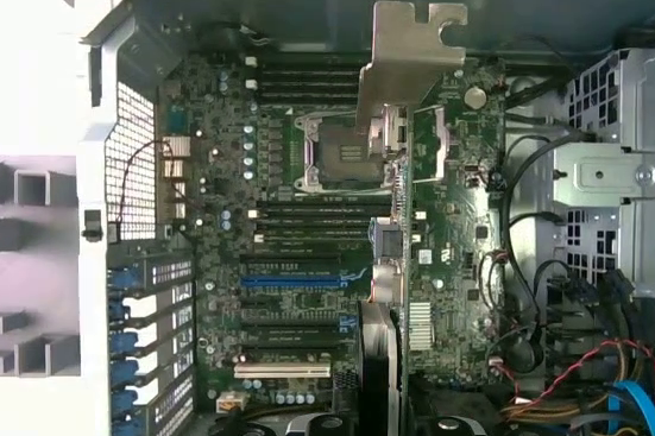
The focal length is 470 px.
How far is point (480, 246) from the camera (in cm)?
43.3
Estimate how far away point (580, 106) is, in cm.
41.6
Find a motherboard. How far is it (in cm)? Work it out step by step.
Location: (288, 198)
Opposite edges: (325, 404), (332, 56)
Apparent size = √((332 − 325)² + (404 − 56)²) = 348 px
Physical size ≈ 31.7 cm
Distance from the camera = focal length × physical size ÷ apparent size = 470 × 31.7 ÷ 348 = 42.8 cm
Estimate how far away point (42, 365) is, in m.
0.410
